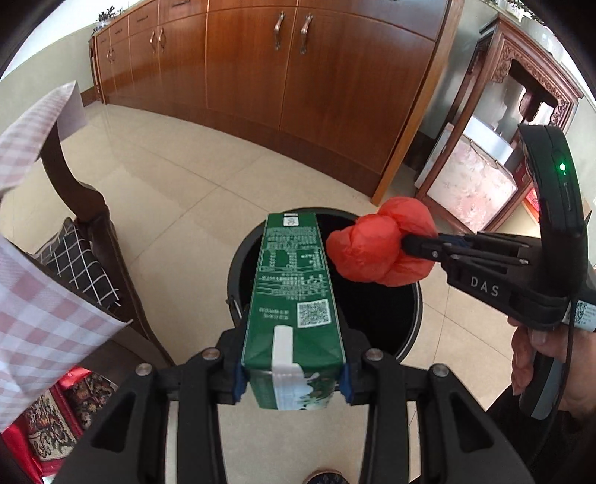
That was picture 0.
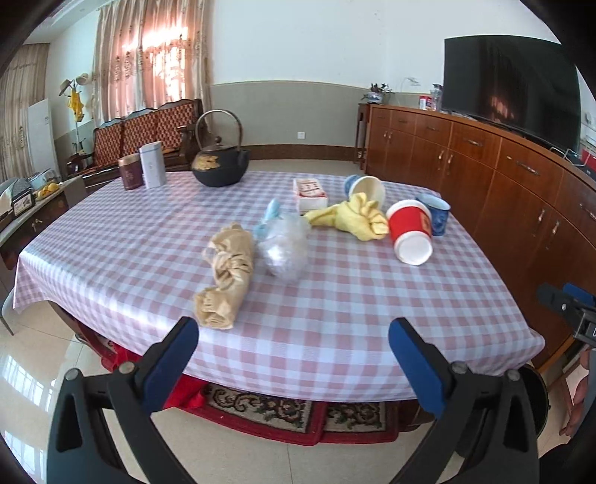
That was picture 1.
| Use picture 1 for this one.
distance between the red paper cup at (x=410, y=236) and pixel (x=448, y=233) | 17.8cm |
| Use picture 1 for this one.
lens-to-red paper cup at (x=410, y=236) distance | 26.3cm |
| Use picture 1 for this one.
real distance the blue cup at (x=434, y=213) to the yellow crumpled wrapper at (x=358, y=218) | 15.2cm |
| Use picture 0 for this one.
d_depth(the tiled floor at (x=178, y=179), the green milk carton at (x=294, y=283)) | 56.6cm |
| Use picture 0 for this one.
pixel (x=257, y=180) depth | 71.1cm |
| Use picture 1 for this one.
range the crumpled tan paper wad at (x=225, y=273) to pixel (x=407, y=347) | 20.4cm |
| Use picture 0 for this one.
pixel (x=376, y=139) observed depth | 56.8cm |
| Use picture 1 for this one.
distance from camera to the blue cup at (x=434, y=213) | 33.3cm |
